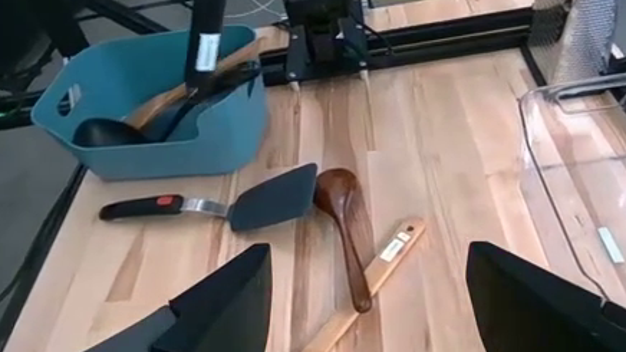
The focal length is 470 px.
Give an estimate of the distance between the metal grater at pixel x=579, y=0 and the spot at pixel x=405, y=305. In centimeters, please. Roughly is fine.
Approx. 39 centimeters
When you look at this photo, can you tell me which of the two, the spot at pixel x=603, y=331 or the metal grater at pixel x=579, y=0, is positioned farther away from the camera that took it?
The metal grater at pixel x=579, y=0
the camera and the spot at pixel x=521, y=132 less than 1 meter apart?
Yes
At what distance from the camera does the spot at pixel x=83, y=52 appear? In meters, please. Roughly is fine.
Approx. 0.69 meters
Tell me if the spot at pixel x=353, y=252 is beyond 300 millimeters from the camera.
Yes
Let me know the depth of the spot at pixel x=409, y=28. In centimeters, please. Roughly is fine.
Approx. 75 centimeters
